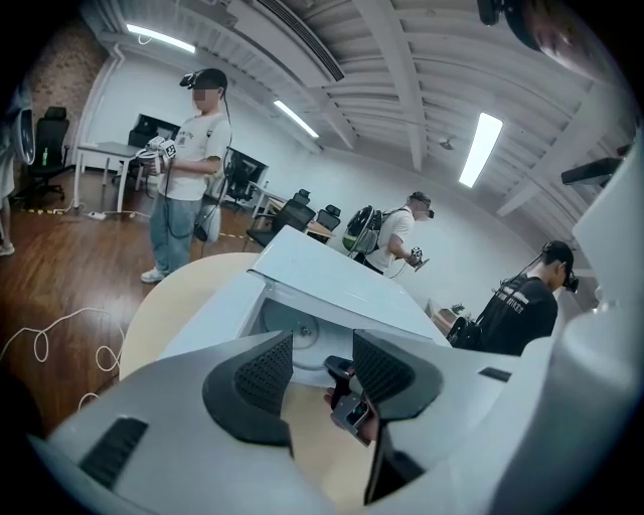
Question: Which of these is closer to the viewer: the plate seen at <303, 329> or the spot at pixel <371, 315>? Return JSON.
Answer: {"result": "spot at pixel <371, 315>"}

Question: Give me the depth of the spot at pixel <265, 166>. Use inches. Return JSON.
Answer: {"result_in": 145.3}

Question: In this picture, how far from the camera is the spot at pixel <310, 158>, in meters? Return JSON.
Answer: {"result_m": 3.903}

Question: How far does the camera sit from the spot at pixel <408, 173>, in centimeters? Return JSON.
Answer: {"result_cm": 261.2}

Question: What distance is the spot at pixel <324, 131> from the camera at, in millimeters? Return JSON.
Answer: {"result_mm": 3297}

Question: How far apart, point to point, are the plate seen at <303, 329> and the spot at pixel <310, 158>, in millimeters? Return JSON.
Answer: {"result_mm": 4633}

